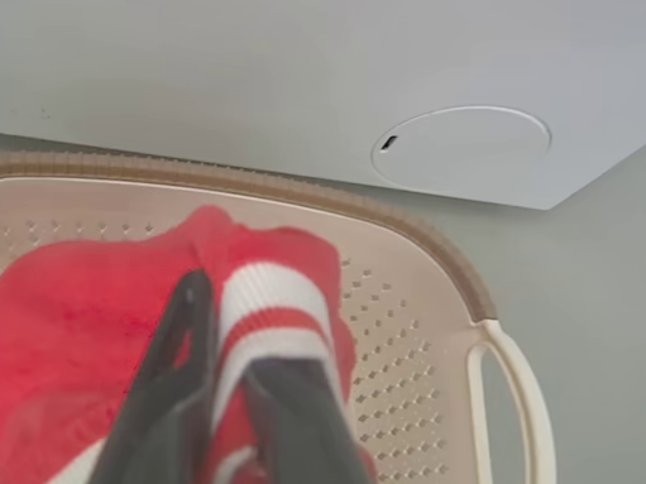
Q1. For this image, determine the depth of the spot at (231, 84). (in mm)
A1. roughly 375mm

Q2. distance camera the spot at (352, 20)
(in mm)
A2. roughly 330mm

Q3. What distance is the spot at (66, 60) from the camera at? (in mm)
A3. roughly 353mm

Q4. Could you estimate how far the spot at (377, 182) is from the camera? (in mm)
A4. roughly 485mm

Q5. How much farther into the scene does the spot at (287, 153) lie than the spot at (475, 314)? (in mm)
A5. roughly 114mm

